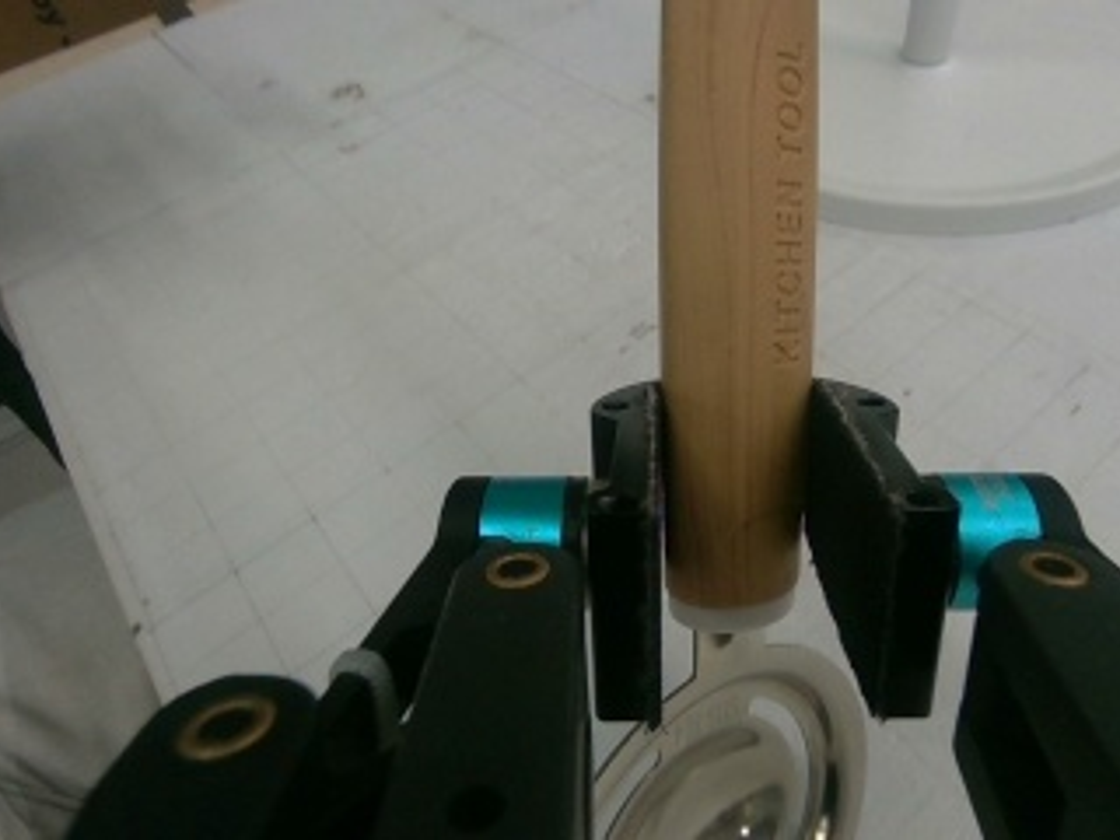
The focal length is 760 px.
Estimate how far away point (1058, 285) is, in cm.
23.7
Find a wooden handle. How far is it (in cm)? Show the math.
Position in the image: (736, 110)
Edges: (664, 304), (811, 307)
Size in the image = sqrt((811 - 664)^2 + (307 - 304)^2) = 147 px
Real size: about 1.9 cm
Depth = focal length * real size / size in the image = 760 * 1.9 / 147 = 9.8 cm
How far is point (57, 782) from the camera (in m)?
0.270
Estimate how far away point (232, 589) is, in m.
0.201
